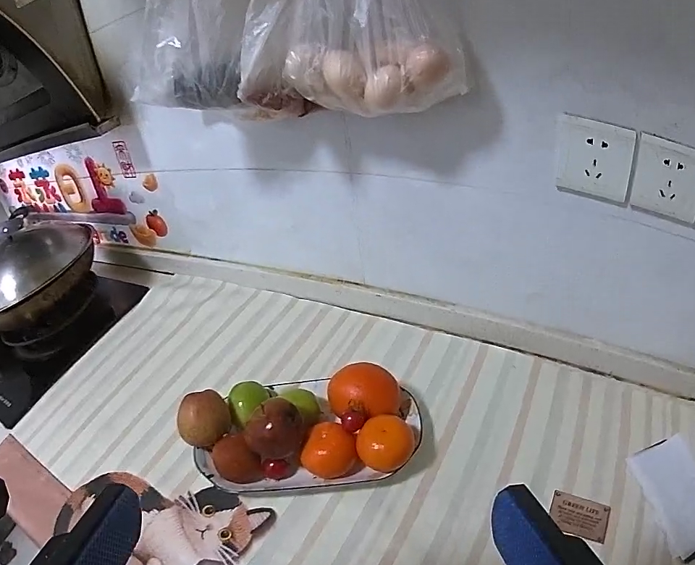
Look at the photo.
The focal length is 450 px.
Question: Which lies at the greater depth: the white box @ (677, 495) or the surface at (598, 307)?
Answer: surface at (598, 307)

Question: Tell me the distance from the camera to the small brown card @ (580, 511). (Unit: centimeters) No need to be exact. Just the number.
Answer: 41

Question: Can you tell me whether the wall @ (511, 27) or the white oval plate @ (415, 448) is closer to the camera?
Answer: wall

Question: Measure how far the white box @ (677, 495) and the dark pomegranate @ (272, 427) are from each other. (Unit: centimeters) No need to be exact. Just the number.
Answer: 49

Question: For this photo, is the surface at (210, 293) or the dark pomegranate @ (272, 427) closer to the camera?
Answer: dark pomegranate @ (272, 427)

Question: Depth estimate for the cat-shaped mat @ (191, 526), please. (Unit: centimeters) No need to be exact. Just the number.
Answer: 44

